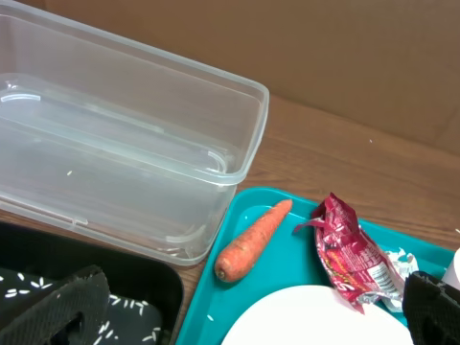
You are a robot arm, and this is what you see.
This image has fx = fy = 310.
How much does the wrist need to advance for the fingertips to be even with the carrot? Around 12.5cm.
I need to center on the carrot. Shift left or right? Left.
Please report the distance between the fingertips and the black tray at [5, 247]. Around 21.0cm.
What direction, left or right, puts the gripper in line with the teal tray at [288, 266]? Right.
Quick check: fingertips to the teal tray at [288, 266], along the approach axis, how far? Around 15.7cm.
